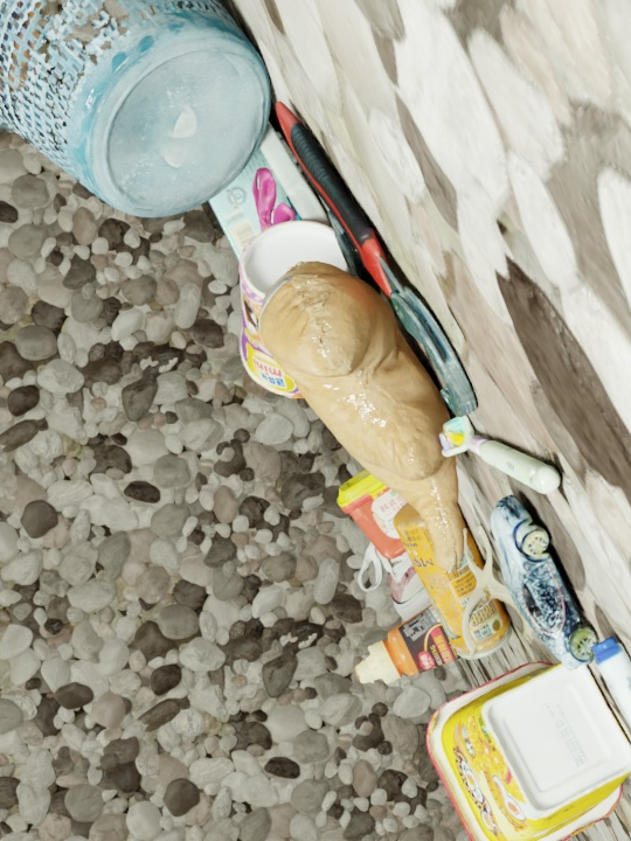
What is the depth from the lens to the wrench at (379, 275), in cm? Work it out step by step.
Edge pixels: (273, 112), (474, 410)
Physical size parallel to the image plane ≈ 22.0 cm
Size in pixels = √((474 − 273)² + (410 − 112)²) = 359 px
Focal length ≈ 1070 px
Distance = focal length × physical size / size in pixels = 1070 × 22.0 / 359 = 65.6 cm
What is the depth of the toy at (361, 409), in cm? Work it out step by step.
Edge pixels: (270, 291), (465, 547)
Physical size parallel to the image plane ≈ 21.1 cm
Size in pixels = √((465 − 270)² + (547 − 291)²) = 322 px
Distance = focal length × physical size / size in pixels = 1070 × 21.1 / 322 = 70.1 cm
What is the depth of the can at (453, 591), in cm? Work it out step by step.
Edge pixels: (406, 505), (480, 658)
Physical size parallel to the image plane ≈ 15.1 cm
Size in pixels = √((480 − 406)² + (658 − 505)²) = 170 px
Distance = focal length × physical size / size in pixels = 1070 × 15.1 / 170 = 95.0 cm
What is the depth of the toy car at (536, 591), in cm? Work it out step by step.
Edge pixels: (499, 500), (577, 666)
Physical size parallel to the image plane ≈ 10.3 cm
Size in pixels = √((577 − 499)² + (666 − 500)²) = 183 px
Distance = focal length × physical size / size in pixels = 1070 × 10.3 / 183 = 60.2 cm
